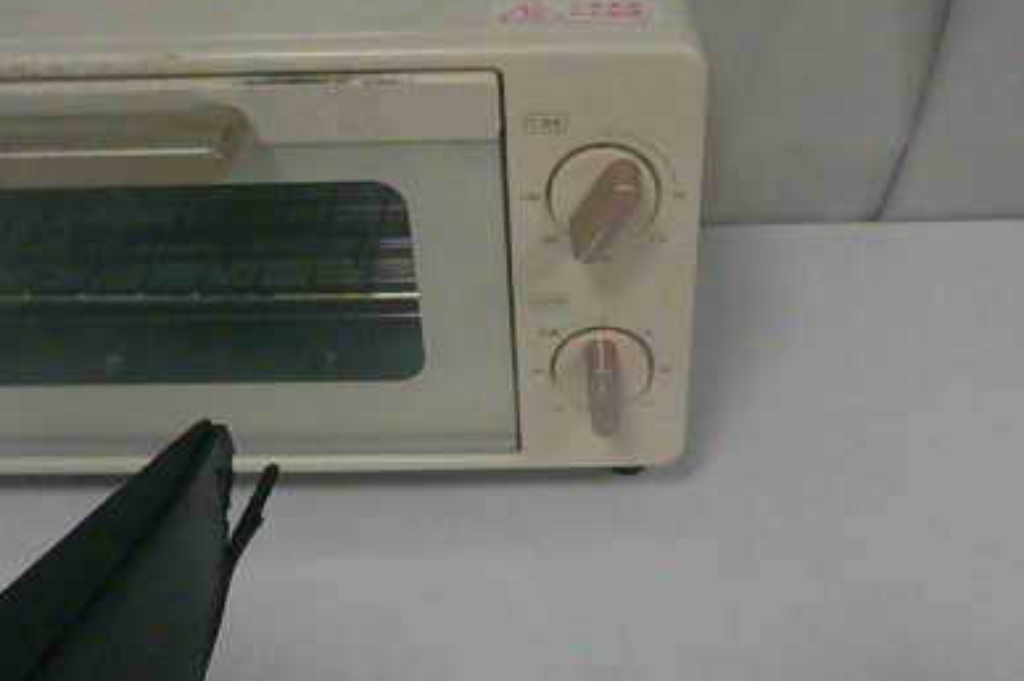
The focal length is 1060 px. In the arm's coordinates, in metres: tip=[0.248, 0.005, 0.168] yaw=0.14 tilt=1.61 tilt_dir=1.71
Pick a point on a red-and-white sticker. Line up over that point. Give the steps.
Red-and-white sticker: at (576, 17)
Where the gripper would land: below the image
Offset right in the image ≈ 0.005 m
Offset up in the image ≈ 0.245 m
Image right, in the arm's axes = (cos(yaw), sin(yaw)) = (cos(0.14), sin(0.14)) = (0.990, 0.140)
Image up, in the arm's axes = (-sin(yaw), cos(yaw)) = (-0.140, 0.990)
Move = offset right * image right + offset up * image up = 0.005 * (0.990, 0.140) + 0.245 * (-0.140, 0.990) = (-0.029, 0.243) m
Target = tip + move = (0.248, 0.005) + (-0.029, 0.243) = (0.219, 0.248) m
Distance to move = sqrt((-0.029)^2 + 0.243^2) = 0.245 m
Lined up already (within 0.02 m)? 0.245 >= 0.02, so no
